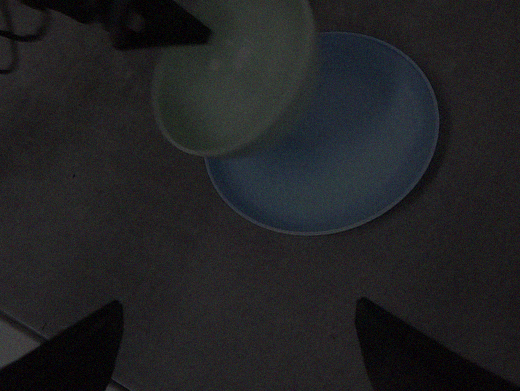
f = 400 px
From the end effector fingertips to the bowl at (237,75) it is 10.6 inches.
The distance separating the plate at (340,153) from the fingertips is 10.5 inches.
